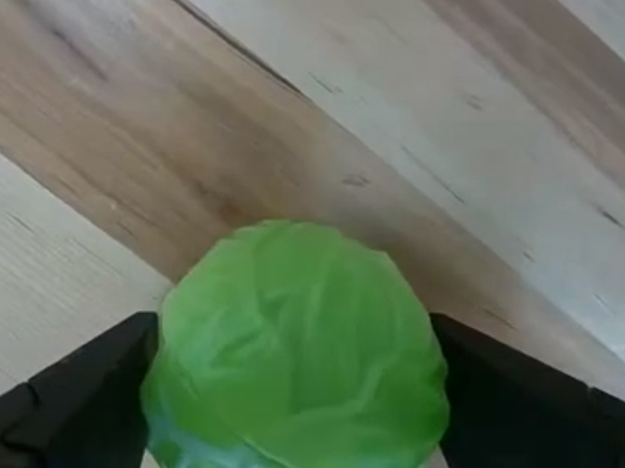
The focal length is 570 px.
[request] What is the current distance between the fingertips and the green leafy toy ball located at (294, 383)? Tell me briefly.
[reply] Roughly 0.030 m.
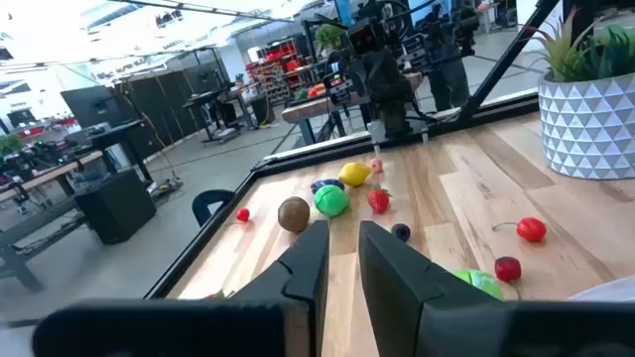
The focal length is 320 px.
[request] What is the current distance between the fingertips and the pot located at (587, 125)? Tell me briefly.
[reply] Roughly 0.407 m.
